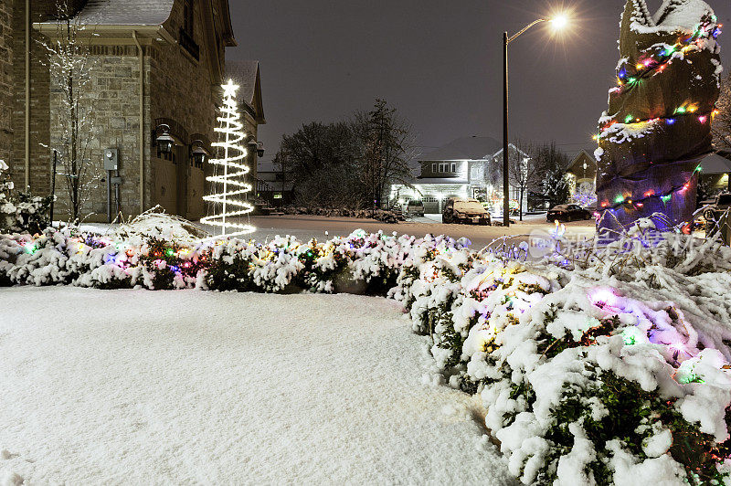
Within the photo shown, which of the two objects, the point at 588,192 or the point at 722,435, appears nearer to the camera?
the point at 722,435

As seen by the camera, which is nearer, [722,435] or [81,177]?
[722,435]

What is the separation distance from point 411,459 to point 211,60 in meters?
24.4

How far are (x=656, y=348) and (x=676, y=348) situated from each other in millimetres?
221

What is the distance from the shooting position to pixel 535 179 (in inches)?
2174

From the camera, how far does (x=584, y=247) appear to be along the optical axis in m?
4.05

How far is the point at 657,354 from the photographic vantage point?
1.88 m

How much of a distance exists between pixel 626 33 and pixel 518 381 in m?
8.02

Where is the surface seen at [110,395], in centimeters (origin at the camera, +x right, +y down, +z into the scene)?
(-155, 92, 290)

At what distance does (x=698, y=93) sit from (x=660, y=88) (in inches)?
20.5

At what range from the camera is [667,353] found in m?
1.97

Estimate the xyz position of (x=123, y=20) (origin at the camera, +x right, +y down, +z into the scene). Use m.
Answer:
(-7.77, -7.15, 15.34)

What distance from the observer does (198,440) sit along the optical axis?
7.79 feet

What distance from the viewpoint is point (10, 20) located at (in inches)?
513

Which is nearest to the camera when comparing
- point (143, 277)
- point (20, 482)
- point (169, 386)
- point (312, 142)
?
point (20, 482)

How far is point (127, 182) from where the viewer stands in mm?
15555

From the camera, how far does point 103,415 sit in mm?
2631

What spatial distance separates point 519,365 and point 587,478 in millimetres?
606

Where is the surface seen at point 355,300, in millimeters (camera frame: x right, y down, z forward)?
(-117, 695, 5809)

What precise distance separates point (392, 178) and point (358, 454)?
133 feet

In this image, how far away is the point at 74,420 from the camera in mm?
2566

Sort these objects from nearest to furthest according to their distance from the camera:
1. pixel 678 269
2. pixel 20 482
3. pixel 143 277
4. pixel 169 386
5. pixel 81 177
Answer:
pixel 20 482
pixel 169 386
pixel 678 269
pixel 143 277
pixel 81 177

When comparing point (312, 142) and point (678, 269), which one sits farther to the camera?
point (312, 142)
